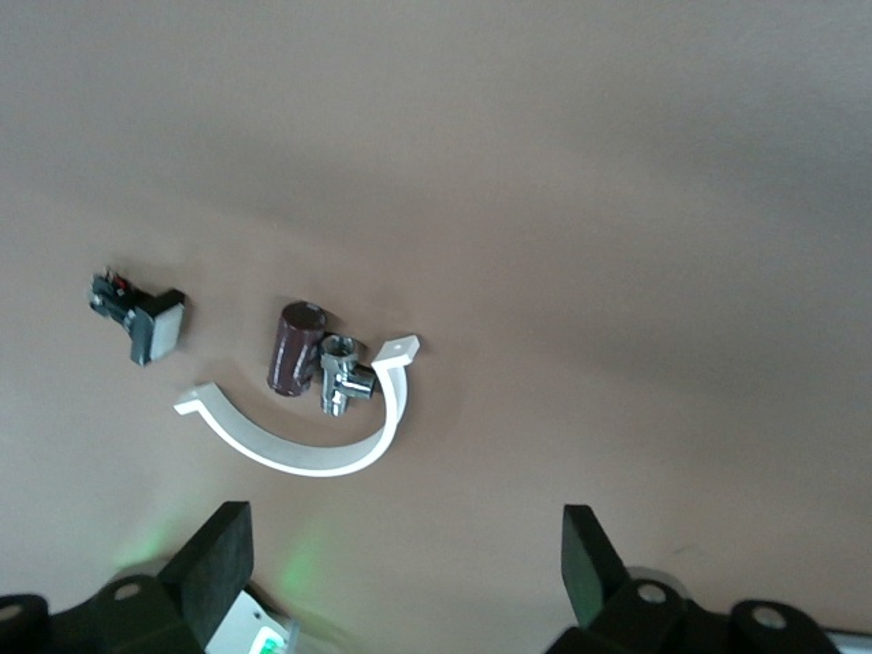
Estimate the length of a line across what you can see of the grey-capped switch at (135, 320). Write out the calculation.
Real span ≈ 6.0 cm
Endpoints: (92, 308), (178, 333)
Span in pixels = √((178 - 92)² + (333 - 308)²) = 90 px
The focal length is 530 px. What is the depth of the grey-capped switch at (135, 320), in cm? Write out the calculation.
Depth = focal length · real span / span in pixels = 530 · 6.0 / 90 = 35.3 cm
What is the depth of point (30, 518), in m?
0.56
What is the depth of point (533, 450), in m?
0.38
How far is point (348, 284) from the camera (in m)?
0.34
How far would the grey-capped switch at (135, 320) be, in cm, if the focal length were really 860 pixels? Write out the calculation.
Depth = focal length · real span / span in pixels = 860 · 6.0 / 90 = 57.3 cm
